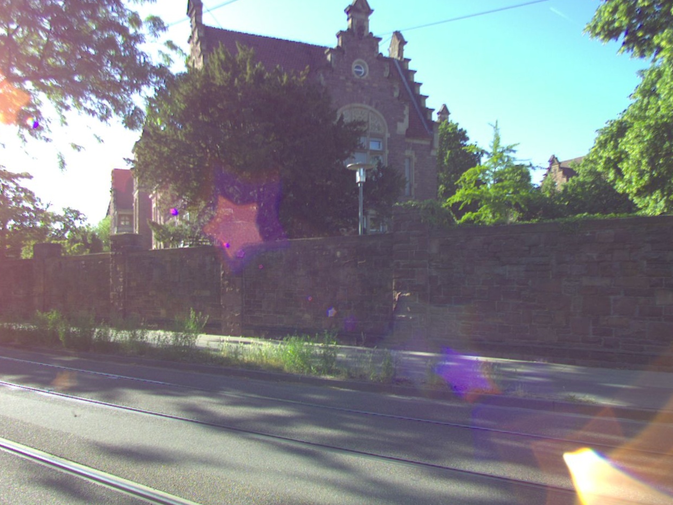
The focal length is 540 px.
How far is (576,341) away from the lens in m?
9.18

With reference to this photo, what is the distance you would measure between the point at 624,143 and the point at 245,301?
12830 mm

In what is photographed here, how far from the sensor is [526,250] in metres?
9.63

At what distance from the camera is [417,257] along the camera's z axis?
10586 millimetres

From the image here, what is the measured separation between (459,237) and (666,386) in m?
4.00

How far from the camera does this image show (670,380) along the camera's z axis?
7.80 m

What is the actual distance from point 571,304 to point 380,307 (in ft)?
11.3

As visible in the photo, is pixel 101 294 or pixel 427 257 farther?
pixel 101 294

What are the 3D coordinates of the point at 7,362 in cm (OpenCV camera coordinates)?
(-662, 214, 1014)

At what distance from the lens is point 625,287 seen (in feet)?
28.9

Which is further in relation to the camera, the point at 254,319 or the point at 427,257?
the point at 254,319

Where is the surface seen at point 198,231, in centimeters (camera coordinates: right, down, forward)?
(-604, -89, 2298)

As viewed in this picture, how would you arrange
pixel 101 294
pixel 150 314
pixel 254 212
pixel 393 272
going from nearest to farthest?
1. pixel 393 272
2. pixel 150 314
3. pixel 101 294
4. pixel 254 212

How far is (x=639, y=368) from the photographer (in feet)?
28.2

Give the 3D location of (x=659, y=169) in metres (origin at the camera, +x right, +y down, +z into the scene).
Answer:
(8.53, -2.13, 15.47)

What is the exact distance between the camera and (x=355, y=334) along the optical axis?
11.3 m

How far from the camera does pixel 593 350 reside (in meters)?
8.94

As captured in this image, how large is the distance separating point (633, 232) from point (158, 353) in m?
8.41

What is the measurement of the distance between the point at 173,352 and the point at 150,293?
5.65m

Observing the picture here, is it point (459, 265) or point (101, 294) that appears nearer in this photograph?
point (459, 265)

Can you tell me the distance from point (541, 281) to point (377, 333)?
324 cm

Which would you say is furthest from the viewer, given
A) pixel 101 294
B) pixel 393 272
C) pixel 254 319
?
pixel 101 294

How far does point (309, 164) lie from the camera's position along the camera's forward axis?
57.3 ft
